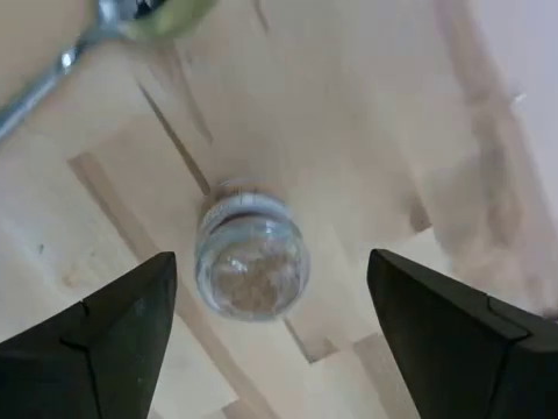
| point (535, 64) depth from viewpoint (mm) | 177 |
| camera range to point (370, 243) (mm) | 196 |
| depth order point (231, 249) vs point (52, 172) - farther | point (52, 172) |
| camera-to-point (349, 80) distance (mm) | 166 |
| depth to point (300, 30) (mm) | 156 |
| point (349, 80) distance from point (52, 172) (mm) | 136 |
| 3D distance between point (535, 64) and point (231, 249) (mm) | 159 |
